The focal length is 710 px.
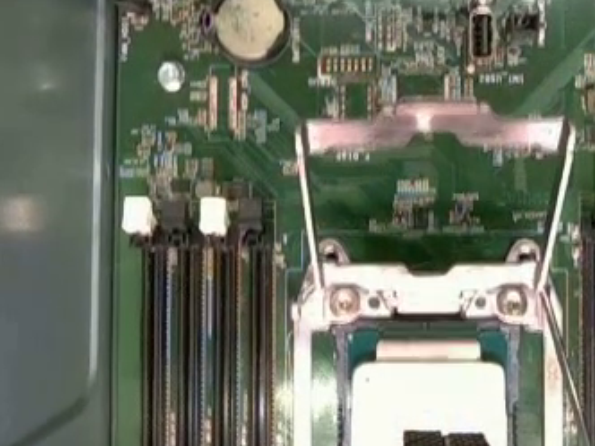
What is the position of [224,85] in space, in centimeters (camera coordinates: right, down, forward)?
(-2.1, -4.0, 20.8)

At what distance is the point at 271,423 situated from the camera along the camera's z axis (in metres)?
0.209

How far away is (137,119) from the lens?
8.35 inches

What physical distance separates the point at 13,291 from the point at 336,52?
10.4 centimetres

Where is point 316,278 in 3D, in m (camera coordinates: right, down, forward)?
(0.006, 0.015, 0.200)

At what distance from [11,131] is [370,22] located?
0.099 m

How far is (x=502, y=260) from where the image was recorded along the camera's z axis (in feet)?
0.651

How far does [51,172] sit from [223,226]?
0.044 m

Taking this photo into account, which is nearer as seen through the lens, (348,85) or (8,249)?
(8,249)

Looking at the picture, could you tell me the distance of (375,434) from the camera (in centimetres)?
19.7

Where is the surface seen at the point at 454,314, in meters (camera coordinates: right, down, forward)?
(0.044, 0.025, 0.197)

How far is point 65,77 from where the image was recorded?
19.0 cm

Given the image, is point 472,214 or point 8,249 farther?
point 472,214

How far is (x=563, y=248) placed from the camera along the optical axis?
19.5cm

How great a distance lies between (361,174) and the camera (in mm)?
203

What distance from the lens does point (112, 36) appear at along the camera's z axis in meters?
0.210

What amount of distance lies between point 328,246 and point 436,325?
0.037 metres

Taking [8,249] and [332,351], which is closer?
[8,249]

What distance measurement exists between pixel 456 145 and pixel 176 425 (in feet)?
0.368

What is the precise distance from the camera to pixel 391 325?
0.199 m

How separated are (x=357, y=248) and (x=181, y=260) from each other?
0.050 m
